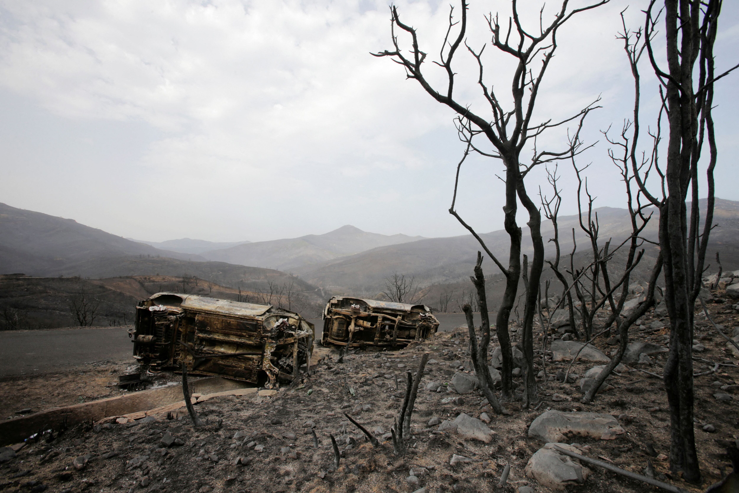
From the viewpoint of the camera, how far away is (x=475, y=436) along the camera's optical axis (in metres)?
3.20

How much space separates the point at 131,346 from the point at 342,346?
6.60 metres

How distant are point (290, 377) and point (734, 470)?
538cm

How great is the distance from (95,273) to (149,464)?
5804cm

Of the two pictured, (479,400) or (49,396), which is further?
(49,396)

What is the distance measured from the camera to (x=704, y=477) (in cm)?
228

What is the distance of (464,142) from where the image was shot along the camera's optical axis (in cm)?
403

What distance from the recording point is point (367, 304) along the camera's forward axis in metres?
9.23

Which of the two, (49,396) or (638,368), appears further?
(49,396)

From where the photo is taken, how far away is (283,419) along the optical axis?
426 cm

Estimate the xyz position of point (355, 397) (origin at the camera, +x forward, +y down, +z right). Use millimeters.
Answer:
(5020, 2317, -214)

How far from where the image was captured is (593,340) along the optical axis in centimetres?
601

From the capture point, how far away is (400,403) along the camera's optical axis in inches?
178

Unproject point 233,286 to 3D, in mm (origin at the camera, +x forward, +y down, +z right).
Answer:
(44938, 5428, -18584)

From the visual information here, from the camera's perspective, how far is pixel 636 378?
4250 mm

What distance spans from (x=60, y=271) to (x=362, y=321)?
61284 millimetres

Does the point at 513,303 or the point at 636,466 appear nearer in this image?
the point at 636,466

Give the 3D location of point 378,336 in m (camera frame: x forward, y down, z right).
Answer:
(9.02, 2.48, 0.25)

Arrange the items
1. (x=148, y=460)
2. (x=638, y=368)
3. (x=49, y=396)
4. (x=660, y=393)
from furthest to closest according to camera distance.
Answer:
(x=49, y=396) > (x=638, y=368) > (x=660, y=393) > (x=148, y=460)

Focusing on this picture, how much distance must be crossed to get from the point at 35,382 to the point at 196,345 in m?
3.06

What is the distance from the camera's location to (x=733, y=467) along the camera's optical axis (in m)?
2.20

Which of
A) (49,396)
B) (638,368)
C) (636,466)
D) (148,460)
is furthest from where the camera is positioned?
(49,396)

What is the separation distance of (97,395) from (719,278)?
12941 millimetres
